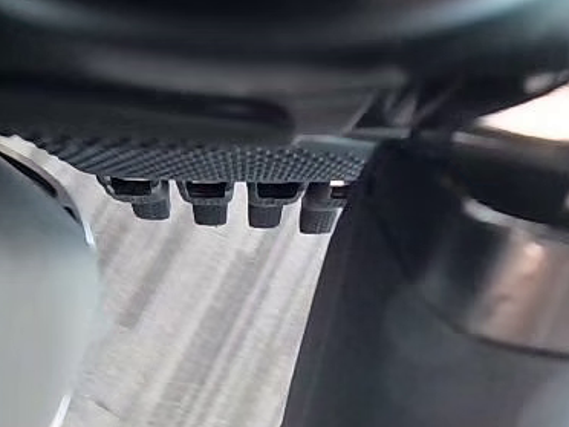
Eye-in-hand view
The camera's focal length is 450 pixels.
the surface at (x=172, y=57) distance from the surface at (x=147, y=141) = 2.0 cm
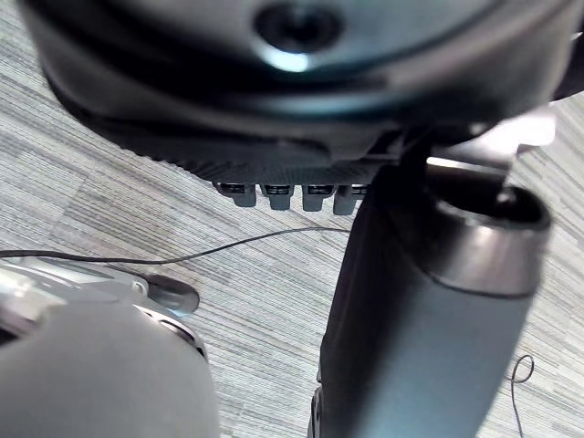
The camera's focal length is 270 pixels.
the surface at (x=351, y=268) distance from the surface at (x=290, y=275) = 57.0 cm
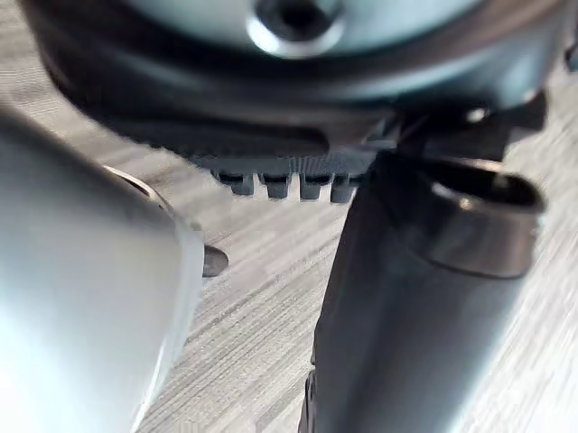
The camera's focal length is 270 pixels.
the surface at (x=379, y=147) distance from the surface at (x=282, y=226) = 59.4 cm
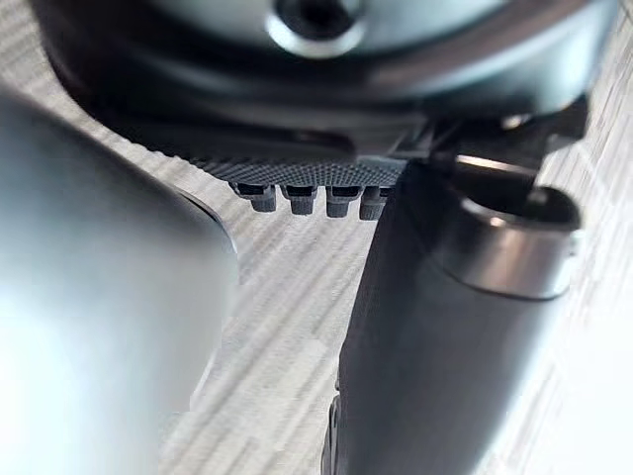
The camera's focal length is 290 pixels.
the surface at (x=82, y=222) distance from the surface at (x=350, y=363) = 7.8 cm
